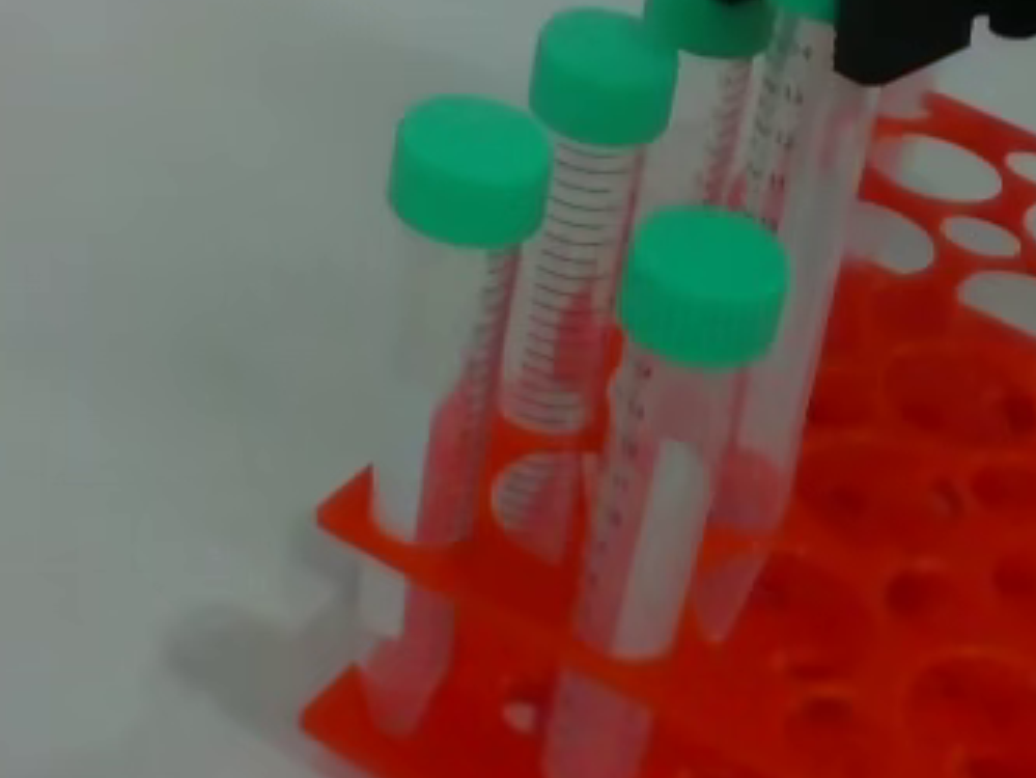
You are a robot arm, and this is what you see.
If the image were rotated a full 360 degrees, which side would the test tube at (704, 278) be on, left or right? right
If the test tube at (704, 278) were stacked directly on top of the green cap at (468, 172), which way would the test tube at (704, 278) have to shift sideways in the image: right or left? left
